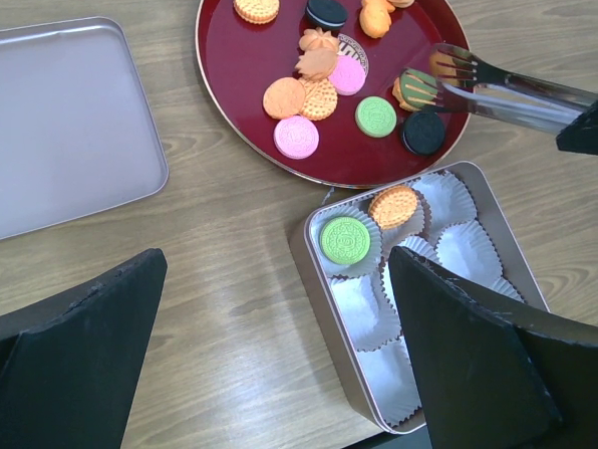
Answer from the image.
**What's the forward offset of the pink cookie near (295, 133) from the fingertips along the tool axis? Tell me briefly.**
Looks like 21.9 cm.

**Gripper needs to go left or right to reach the pink cookie near (295, 133)? Tell me briefly.**
For the pink cookie near (295, 133), it's right.

**Relative to the TCP, is the green cookie near (344, 240) off to the right?**
Yes.

**how far from the orange cookie near (284, 96) are the gripper tips right now
Tell me briefly.**
It's 26.5 cm.

**so is the red plate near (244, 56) left of the tool tip or what**
Yes.

**Along the approach direction, how far must the gripper still advance to reach the green cookie near (344, 240)? Tell me briefly.**
12.5 cm along the approach axis.

